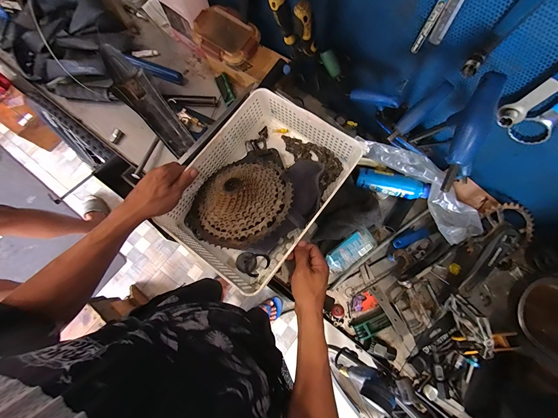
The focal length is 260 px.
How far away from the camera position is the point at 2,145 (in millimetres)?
1449

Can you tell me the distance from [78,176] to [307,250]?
158.8 centimetres

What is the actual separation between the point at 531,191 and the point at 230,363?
0.62 m

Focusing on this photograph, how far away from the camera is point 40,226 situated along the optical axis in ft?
3.44

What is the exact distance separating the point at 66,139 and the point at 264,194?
1234 millimetres

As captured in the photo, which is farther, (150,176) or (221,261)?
(221,261)

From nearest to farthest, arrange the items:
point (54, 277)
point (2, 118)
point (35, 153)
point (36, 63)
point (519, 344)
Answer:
1. point (54, 277)
2. point (519, 344)
3. point (36, 63)
4. point (2, 118)
5. point (35, 153)

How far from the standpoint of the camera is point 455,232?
0.51 m

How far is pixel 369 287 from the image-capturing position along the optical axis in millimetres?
563

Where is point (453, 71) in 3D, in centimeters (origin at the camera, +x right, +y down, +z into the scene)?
(27.2, -21.5, 40.5)

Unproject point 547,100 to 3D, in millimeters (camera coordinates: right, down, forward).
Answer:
(371, -150, 358)

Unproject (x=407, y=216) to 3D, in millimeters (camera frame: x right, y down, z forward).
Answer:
(307, 19, 620)

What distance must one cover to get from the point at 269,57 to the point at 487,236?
61.4 centimetres

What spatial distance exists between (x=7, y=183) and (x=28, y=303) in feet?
5.30

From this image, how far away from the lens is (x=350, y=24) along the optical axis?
454 millimetres

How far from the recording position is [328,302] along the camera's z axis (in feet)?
1.86

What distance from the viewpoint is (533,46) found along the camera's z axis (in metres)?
0.32

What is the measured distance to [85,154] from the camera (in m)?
1.23

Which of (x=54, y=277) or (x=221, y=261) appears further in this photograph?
(x=221, y=261)

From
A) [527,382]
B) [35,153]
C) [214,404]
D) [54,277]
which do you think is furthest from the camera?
[35,153]

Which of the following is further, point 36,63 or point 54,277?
point 36,63

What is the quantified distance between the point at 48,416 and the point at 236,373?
0.673ft

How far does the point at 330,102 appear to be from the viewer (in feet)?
2.11
